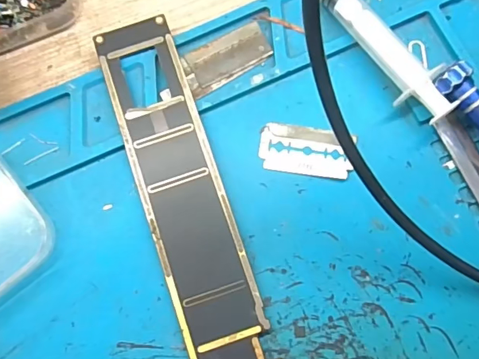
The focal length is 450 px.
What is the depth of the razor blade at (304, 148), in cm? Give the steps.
Endpoints: (258, 152), (351, 166)
True size ≈ 4.3 cm
Size in pixels = sqrt((351 - 258)^2 + (166 - 152)^2) = 94 px
Depth = focal length * true size / size in pixels = 450 * 4.3 / 94 = 20.6 cm
